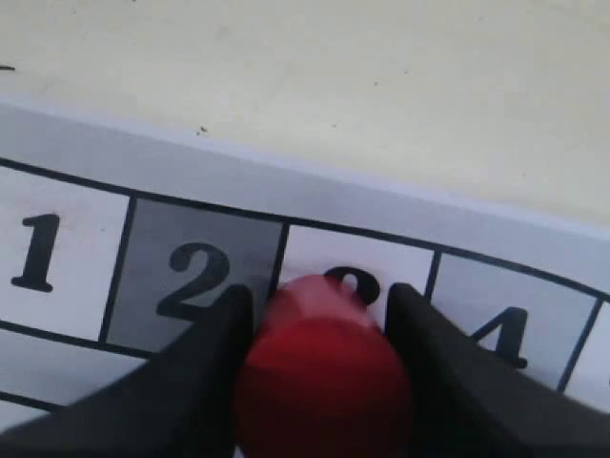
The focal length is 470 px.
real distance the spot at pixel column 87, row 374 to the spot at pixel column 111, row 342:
0.012 metres.
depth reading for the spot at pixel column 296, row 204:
0.141 metres.
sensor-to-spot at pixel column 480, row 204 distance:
0.141 metres.
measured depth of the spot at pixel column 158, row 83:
0.141 metres.
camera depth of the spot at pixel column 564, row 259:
0.141 metres.
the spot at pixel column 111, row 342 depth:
0.140 metres.
